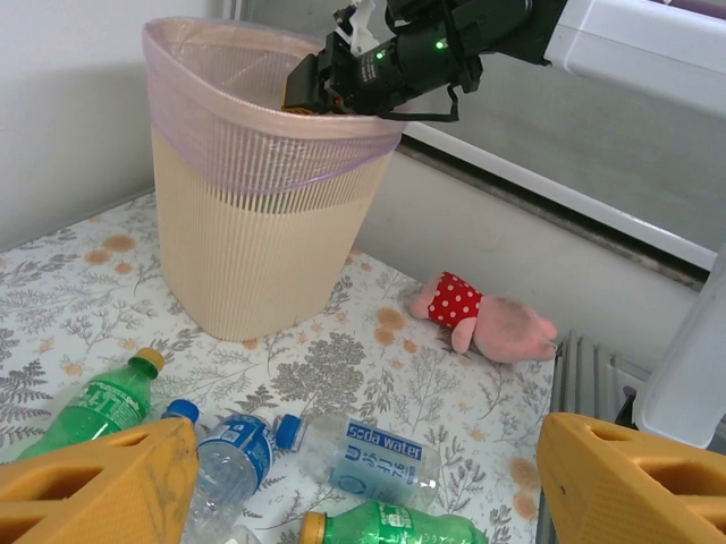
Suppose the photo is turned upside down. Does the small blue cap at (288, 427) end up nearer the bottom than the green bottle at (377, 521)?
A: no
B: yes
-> B
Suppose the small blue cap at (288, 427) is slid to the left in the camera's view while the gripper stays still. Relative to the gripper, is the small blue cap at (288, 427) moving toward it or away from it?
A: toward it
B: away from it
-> B
